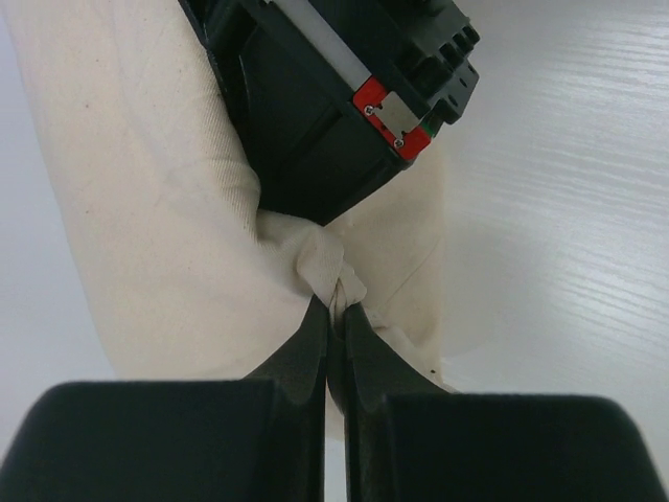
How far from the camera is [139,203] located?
0.708 feet

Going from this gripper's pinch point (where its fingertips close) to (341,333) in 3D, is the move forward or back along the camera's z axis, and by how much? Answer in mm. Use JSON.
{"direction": "back", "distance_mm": 35}

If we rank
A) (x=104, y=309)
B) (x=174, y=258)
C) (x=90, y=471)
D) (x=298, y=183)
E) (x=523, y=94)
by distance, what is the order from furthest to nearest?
(x=104, y=309)
(x=174, y=258)
(x=523, y=94)
(x=298, y=183)
(x=90, y=471)

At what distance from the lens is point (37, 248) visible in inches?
13.62

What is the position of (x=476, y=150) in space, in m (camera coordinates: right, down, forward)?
(0.067, -0.052, 0.203)

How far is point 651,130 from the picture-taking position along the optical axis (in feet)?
0.575

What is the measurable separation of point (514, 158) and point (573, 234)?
0.046m

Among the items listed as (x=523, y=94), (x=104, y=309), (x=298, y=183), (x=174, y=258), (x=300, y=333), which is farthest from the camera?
(x=104, y=309)

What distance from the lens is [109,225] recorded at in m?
0.233

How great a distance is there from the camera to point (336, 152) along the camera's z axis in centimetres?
12.3

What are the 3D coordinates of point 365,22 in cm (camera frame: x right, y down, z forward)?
(0.5, -4.7, 8.3)

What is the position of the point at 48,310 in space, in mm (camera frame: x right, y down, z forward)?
(-261, 50, 359)

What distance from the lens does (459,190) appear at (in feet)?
0.689

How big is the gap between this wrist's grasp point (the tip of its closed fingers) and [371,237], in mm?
68

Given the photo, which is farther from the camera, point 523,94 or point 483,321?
point 483,321

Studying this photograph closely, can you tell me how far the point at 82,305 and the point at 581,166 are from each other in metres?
0.373

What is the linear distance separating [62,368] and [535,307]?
39.9 centimetres

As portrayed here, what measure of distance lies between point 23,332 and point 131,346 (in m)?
0.207

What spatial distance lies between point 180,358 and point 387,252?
0.453 ft

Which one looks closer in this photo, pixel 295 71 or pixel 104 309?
pixel 295 71

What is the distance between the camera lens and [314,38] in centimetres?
9.1

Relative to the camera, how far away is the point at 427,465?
0.098ft

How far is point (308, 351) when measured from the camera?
95 millimetres

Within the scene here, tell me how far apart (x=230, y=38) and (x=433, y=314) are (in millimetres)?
168

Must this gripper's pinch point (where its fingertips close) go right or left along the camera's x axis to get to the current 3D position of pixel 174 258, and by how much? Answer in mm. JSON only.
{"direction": "left", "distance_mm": 88}

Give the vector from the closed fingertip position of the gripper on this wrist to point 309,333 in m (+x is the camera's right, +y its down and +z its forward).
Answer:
(-0.007, 0.001, -0.041)

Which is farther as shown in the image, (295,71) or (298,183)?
(298,183)
